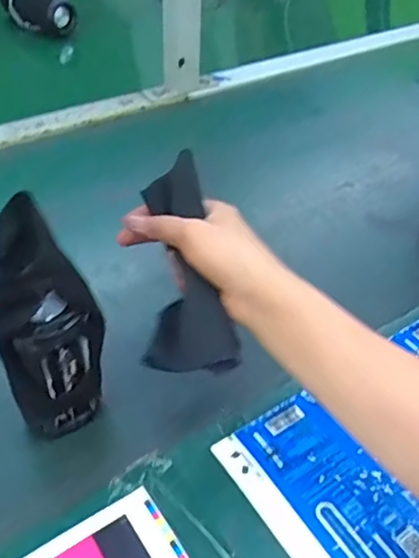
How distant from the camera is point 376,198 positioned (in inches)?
26.77

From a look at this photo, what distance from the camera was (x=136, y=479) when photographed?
417 millimetres

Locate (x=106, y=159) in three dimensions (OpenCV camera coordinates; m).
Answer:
(-0.142, -0.165, 0.772)

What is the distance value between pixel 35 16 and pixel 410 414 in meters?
0.92

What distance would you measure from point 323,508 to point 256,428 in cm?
7.7

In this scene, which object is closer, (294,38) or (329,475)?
(329,475)

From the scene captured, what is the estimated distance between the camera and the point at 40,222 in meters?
0.36

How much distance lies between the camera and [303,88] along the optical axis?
0.81 meters

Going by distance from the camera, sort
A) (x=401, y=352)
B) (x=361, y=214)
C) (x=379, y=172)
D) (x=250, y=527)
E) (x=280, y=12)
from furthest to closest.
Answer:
1. (x=280, y=12)
2. (x=379, y=172)
3. (x=361, y=214)
4. (x=250, y=527)
5. (x=401, y=352)

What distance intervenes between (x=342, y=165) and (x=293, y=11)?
1.00 metres

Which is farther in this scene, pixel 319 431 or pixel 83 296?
pixel 319 431

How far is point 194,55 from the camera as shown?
0.80m

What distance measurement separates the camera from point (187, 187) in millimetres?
433

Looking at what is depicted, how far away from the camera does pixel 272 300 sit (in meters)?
0.38

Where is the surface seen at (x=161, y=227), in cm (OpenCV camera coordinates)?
(-3.6, -3.8, 41.6)

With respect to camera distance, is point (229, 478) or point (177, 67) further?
point (177, 67)

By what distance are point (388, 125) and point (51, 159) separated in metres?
0.47

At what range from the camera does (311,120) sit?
0.81 metres

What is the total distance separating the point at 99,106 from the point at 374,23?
0.88 m

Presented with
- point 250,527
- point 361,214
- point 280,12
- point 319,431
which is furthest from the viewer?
point 280,12

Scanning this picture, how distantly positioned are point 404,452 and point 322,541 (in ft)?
0.33

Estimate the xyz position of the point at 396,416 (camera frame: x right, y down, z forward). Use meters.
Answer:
(0.112, 0.082, 0.338)

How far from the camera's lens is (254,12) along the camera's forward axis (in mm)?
1512
